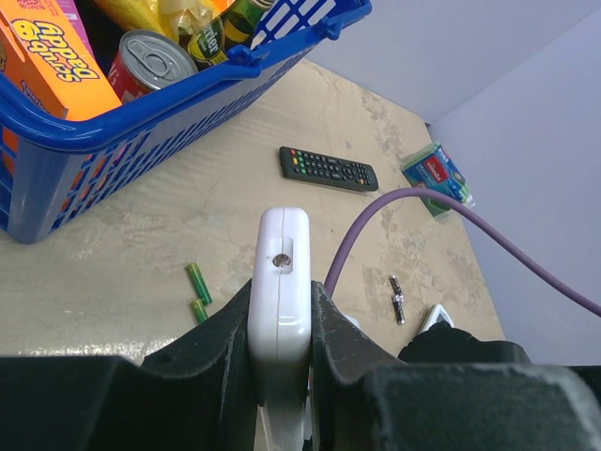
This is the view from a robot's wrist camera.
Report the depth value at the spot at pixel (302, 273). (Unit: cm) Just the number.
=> 10.5
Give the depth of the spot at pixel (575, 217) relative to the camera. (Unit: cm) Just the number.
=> 69.8
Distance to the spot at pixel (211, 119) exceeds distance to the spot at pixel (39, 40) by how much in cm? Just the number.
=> 15.8
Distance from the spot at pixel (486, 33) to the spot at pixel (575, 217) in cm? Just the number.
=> 39.9
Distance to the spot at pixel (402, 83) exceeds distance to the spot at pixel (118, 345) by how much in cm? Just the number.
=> 50.5
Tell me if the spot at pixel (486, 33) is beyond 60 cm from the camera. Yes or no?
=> Yes.
